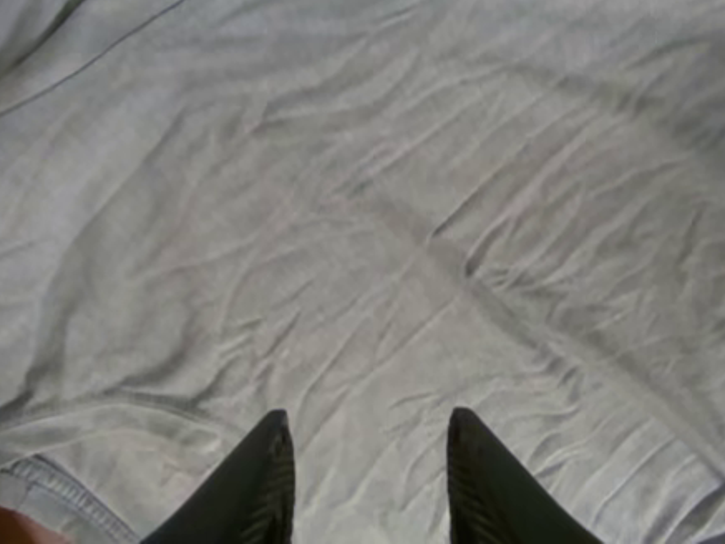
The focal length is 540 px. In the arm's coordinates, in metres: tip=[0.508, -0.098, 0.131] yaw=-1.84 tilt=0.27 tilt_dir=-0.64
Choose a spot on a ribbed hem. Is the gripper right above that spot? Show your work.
Ribbed hem: pixel (40, 481)
Where the gripper would land: (342, 261)
Gap right in the picture ≈ -0.132 m
Gap up in the picture ≈ -0.097 m
Picture right, in the arm's axes = (cos(yaw), sin(yaw)) = (cos(-1.84), sin(-1.84)) = (-0.266, -0.964)
Picture up, in the arm's axes = (-sin(yaw), cos(yaw)) = (0.964, -0.266)
Move = gap right · picture right + gap up · picture up = -0.132 · (-0.266, -0.964) + (-0.097) · (0.964, -0.266) = (-0.058, 0.153) m
New position = tip + move = (0.508, -0.098) + (-0.058, 0.153) = (0.450, 0.055) m
Distance to move = √((-0.058)² + 0.153²) = 0.164 m
Lined up (within 0.02 m)? 0.164 ≥ 0.02, so no
